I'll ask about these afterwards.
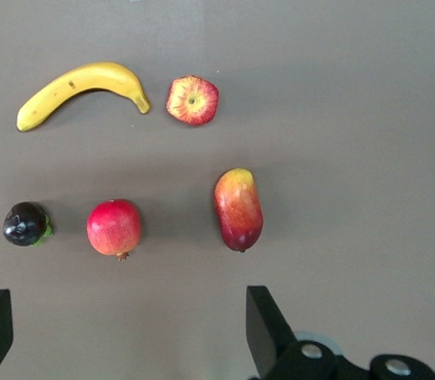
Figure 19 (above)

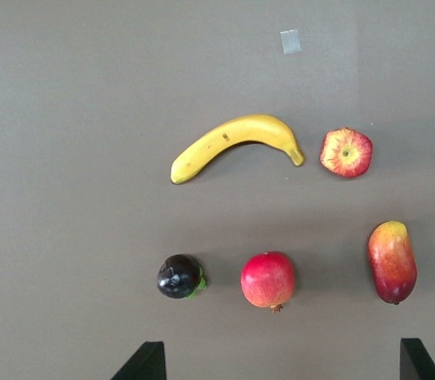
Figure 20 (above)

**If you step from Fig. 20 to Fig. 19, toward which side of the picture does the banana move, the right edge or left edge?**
left edge

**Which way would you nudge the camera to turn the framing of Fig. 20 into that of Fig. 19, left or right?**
right

